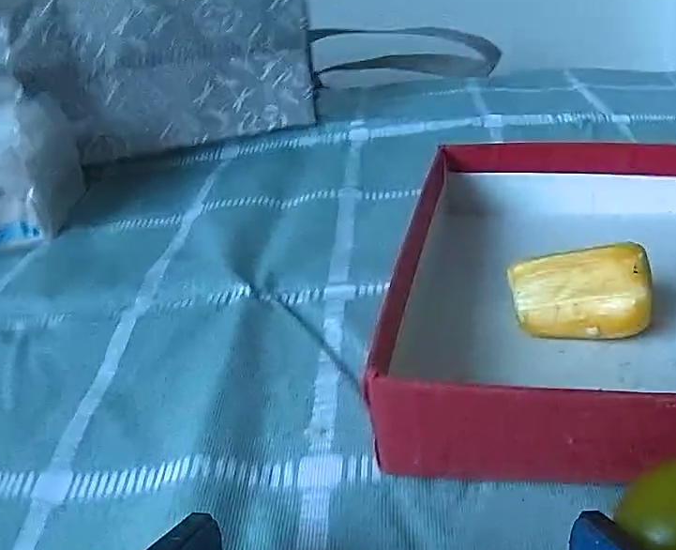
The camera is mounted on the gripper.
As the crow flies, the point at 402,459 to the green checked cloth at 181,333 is 12 cm.
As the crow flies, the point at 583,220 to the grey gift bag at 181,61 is 31 cm.
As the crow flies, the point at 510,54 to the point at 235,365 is 61 cm.
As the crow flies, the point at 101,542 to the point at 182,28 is 38 cm.
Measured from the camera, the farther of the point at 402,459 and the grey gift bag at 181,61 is the grey gift bag at 181,61.
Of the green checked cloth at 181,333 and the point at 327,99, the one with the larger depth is the point at 327,99.
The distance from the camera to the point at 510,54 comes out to 74 cm.
